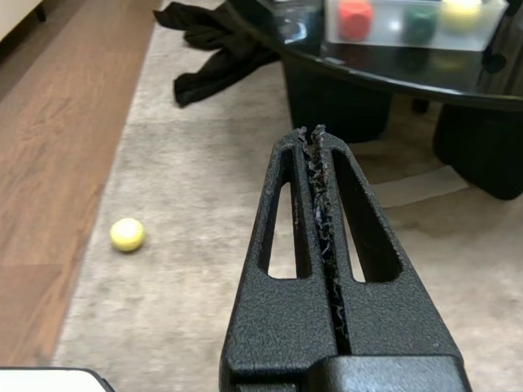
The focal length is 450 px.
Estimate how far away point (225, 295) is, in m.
0.837
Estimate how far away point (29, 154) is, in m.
1.166
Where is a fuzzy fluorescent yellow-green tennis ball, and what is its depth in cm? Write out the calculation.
Pixel: (126, 230)
Edges: (110, 235), (144, 235)
Apparent size = 144 - 110 = 34 px
Real size ~ 6.5 cm
Depth = focal length * real size / apparent size = 450 * 6.5 / 34 = 86.0 cm
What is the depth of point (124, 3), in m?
1.954
